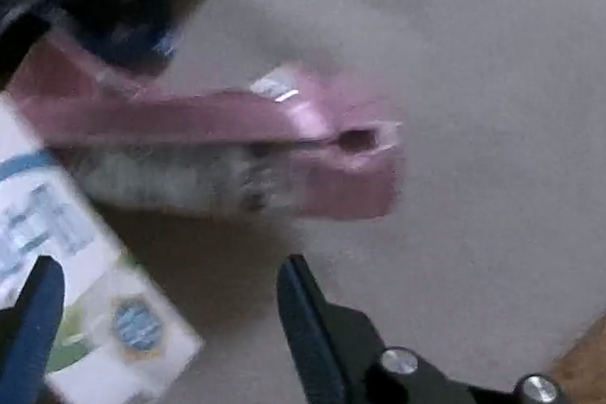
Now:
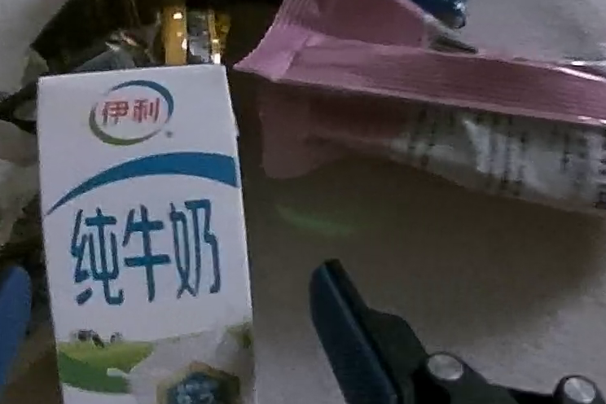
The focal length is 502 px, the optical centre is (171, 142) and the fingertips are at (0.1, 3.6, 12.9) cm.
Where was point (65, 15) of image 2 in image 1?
out of view
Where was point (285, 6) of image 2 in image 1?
[16, 74]
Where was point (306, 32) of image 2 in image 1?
[23, 97]
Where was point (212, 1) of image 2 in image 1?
out of view
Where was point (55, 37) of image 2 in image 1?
out of view
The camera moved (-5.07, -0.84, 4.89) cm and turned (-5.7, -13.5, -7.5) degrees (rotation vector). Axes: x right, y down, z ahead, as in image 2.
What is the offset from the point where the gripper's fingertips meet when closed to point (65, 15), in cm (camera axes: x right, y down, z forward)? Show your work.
In image 1: out of view, so can't triangulate
Depth by eye ≈ 18.5 cm
Right of the camera ≈ -4.0 cm
Down from the camera ≈ -4.9 cm
From the fingertips = (right, down, depth) - fingertips = (-4.0, -4.9, 18.5) - (0.1, 3.6, 12.9) = (-4.1, -8.5, 5.6) cm
Between the fingers? no
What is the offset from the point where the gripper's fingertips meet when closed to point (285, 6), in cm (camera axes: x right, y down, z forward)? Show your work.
In image 1: (16, 74)
Lens distortion: too large to triangulate
Depth by eye ≈ 15.1 cm
Right of the camera ≈ 3.6 cm
Down from the camera ≈ -4.3 cm
From the fingertips = (right, down, depth) - fingertips = (3.6, -4.3, 15.1) - (0.1, 3.6, 12.9) = (3.5, -7.9, 2.2) cm
Between the fingers? no
